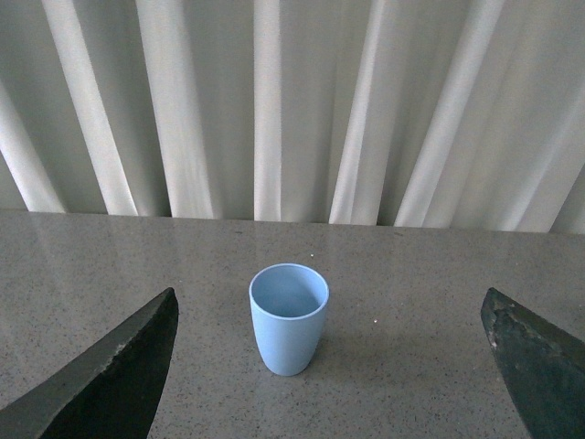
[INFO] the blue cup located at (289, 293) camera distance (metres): 0.401
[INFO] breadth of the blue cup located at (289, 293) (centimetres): 6.8
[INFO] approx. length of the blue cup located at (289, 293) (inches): 4.6
